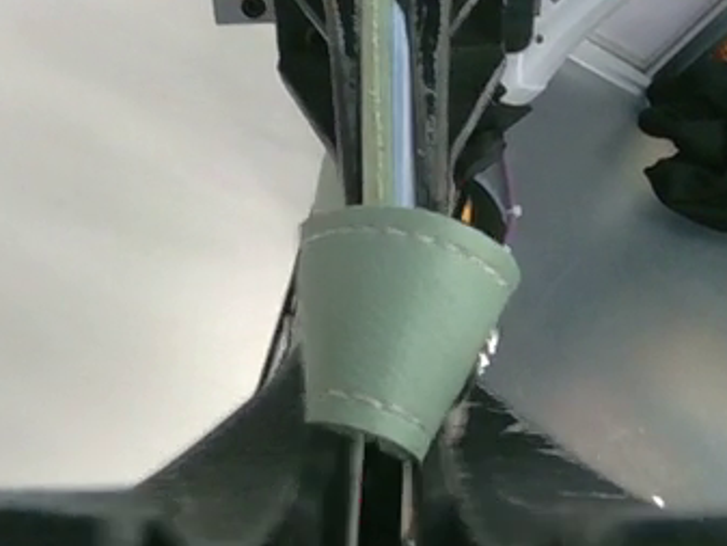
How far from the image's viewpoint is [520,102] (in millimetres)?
574

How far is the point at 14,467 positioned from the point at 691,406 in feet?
1.63

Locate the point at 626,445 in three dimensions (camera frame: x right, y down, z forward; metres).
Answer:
(0.191, 0.124, 0.683)

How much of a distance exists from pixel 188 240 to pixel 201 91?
0.12 m

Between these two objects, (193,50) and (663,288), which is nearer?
(193,50)

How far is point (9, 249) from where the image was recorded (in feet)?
1.77

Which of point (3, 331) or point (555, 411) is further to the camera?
point (555, 411)

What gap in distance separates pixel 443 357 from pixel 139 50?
0.60m

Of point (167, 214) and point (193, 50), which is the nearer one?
point (167, 214)

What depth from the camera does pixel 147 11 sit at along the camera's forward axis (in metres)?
0.67

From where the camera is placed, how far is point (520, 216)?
2.448ft

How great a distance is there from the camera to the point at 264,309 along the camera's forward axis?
60.0 centimetres

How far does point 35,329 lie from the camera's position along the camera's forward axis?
1.726 feet

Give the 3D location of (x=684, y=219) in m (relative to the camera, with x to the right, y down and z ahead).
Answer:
(0.294, -0.050, 0.844)

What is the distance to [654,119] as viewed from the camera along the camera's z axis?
859 mm

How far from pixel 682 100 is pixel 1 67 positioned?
1.963ft

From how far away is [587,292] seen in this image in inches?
29.18

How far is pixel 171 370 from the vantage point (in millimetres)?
552

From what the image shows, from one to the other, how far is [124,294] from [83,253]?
35mm

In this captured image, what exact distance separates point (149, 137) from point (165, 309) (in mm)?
126

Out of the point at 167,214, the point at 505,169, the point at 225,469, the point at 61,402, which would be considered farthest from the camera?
the point at 505,169

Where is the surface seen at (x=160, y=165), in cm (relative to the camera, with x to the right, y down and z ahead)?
(-13.4, -7.2, 61.6)

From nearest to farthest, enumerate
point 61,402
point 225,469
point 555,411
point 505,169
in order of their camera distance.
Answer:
point 225,469 → point 61,402 → point 555,411 → point 505,169
